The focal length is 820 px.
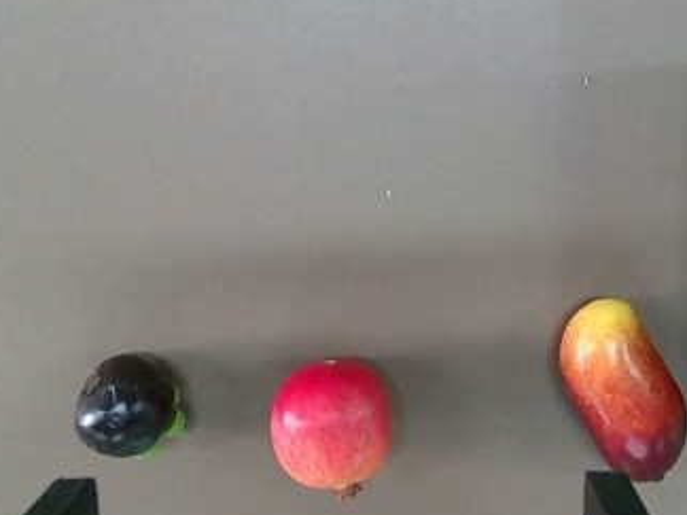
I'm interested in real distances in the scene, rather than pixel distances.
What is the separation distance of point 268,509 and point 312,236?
197 millimetres

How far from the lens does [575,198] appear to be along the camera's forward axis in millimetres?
523

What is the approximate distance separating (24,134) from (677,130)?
420 mm

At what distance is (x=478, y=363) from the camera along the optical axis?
55.3cm

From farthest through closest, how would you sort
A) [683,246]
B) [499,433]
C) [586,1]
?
[499,433] → [683,246] → [586,1]

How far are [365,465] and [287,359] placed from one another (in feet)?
0.299

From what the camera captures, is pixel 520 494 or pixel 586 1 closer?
pixel 586 1

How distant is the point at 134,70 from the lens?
0.521 metres

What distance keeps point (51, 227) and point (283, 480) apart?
230mm

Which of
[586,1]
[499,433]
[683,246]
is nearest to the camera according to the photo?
[586,1]

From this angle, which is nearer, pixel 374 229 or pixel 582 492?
pixel 374 229

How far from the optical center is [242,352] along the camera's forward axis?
22.10 inches

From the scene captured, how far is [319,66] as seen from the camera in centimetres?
51.2

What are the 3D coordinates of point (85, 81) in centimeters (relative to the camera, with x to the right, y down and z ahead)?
(-16.3, -11.2, 52.5)

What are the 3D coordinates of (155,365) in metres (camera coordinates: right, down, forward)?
(-0.120, 0.069, 0.546)

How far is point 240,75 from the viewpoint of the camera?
1.696 ft

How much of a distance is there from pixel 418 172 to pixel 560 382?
0.564 ft

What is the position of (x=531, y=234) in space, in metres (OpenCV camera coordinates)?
(0.122, -0.015, 0.530)

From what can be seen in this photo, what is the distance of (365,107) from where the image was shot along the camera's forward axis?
51.6 centimetres

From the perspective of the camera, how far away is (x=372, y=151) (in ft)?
1.715

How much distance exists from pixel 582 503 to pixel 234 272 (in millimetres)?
287

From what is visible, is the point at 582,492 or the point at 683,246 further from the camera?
the point at 582,492

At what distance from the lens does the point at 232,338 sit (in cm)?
55.9
